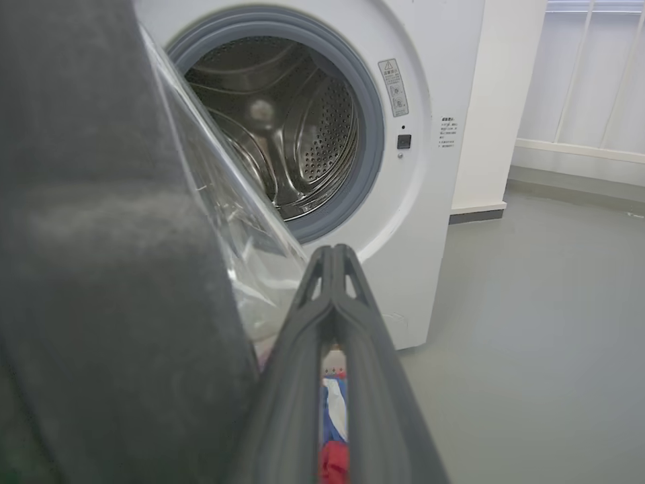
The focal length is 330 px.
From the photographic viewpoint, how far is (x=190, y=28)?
1.310ft

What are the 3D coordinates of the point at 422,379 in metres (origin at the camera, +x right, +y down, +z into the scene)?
(0.212, 0.292, 0.686)

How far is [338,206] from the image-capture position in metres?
0.549

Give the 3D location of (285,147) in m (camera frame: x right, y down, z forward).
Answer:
(-0.096, -0.245, 0.850)

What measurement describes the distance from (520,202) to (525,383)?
1.092 meters

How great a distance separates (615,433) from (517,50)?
1114 mm

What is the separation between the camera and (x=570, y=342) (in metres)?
0.746

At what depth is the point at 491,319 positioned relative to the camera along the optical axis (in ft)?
2.718

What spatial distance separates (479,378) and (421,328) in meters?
0.159

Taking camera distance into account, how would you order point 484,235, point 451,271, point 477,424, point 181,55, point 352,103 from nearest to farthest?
point 181,55, point 352,103, point 477,424, point 451,271, point 484,235

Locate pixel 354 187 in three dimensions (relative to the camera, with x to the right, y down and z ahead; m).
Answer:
(0.052, -0.091, 0.537)

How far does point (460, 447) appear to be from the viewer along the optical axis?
1.834 feet

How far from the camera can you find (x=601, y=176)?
1.583 m

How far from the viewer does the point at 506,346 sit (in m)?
0.751

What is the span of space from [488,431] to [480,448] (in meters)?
0.038

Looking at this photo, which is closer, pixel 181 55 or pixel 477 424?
pixel 181 55

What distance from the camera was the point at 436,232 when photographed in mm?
587

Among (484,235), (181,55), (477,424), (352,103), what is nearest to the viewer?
(181,55)

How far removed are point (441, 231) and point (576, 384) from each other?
0.455 m

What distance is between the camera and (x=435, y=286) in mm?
652

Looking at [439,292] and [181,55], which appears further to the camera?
[439,292]

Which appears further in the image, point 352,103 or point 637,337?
point 637,337

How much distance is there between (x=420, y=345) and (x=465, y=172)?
73.8 centimetres
